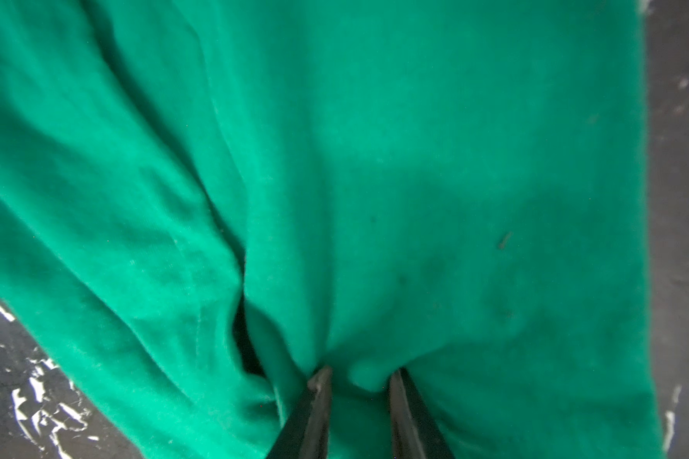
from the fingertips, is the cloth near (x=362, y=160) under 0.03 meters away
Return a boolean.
false
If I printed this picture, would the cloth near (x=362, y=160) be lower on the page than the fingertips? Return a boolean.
false
